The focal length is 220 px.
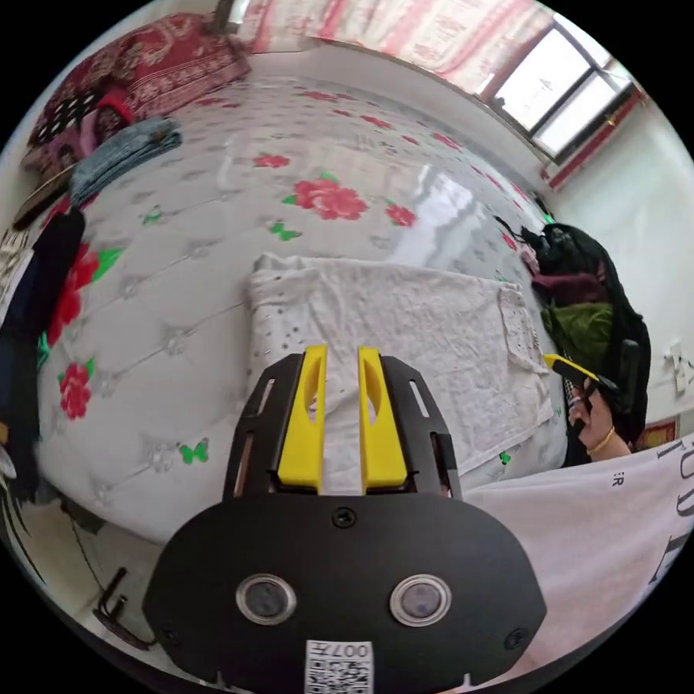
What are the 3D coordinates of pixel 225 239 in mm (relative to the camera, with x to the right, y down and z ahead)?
(-191, -168, 288)

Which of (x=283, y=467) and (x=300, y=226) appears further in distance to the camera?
(x=300, y=226)

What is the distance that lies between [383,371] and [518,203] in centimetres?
166.3

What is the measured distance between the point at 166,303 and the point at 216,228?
0.490 ft

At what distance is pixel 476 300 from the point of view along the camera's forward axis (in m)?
0.399

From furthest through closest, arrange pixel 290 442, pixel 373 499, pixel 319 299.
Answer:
pixel 319 299, pixel 290 442, pixel 373 499

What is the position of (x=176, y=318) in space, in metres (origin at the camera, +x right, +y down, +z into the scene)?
(-0.223, -0.037, 0.233)

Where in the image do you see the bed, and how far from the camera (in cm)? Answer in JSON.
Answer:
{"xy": [206, 201], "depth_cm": 29.9}

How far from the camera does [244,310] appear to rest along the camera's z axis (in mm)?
265

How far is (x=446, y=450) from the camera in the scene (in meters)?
0.069

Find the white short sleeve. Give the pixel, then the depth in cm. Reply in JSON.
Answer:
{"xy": [408, 334], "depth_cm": 32.5}

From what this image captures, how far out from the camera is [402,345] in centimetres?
31.5

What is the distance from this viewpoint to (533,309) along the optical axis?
19.97 inches

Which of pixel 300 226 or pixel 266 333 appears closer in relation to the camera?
pixel 266 333

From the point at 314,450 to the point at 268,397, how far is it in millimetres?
31

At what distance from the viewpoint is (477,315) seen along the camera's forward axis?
0.388 m

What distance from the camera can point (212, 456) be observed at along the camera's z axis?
0.199 m

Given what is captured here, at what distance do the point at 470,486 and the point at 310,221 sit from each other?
52.1 cm

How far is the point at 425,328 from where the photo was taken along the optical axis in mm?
337
